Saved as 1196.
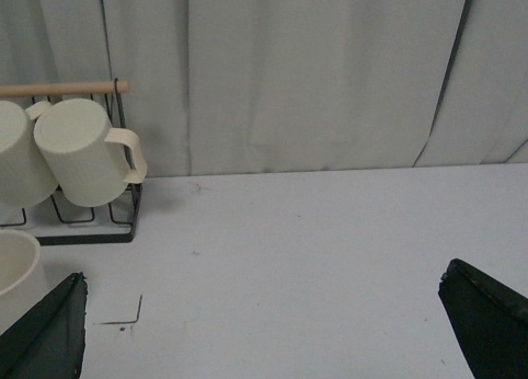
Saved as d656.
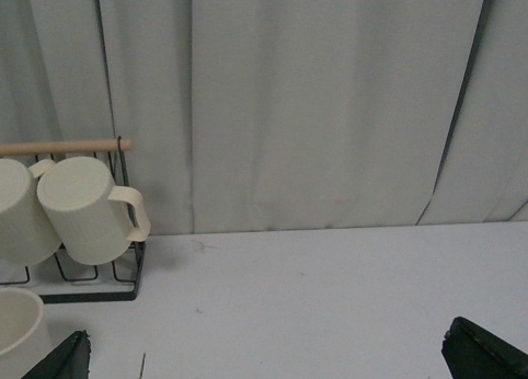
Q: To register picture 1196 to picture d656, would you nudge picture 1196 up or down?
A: down
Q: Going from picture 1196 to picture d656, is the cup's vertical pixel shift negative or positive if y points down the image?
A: positive
